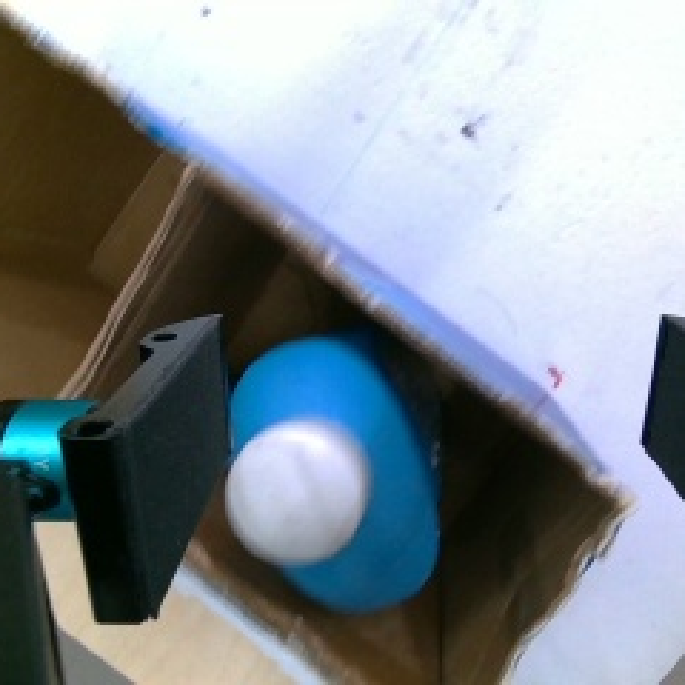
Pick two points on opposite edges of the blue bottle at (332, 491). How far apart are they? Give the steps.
True size ≈ 7.7 cm
Edge pixels: (332, 338), (332, 606)
Apparent size = 606 − 338 = 268 px
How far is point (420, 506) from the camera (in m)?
0.174
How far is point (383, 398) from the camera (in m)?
0.172
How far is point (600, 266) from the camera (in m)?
0.319
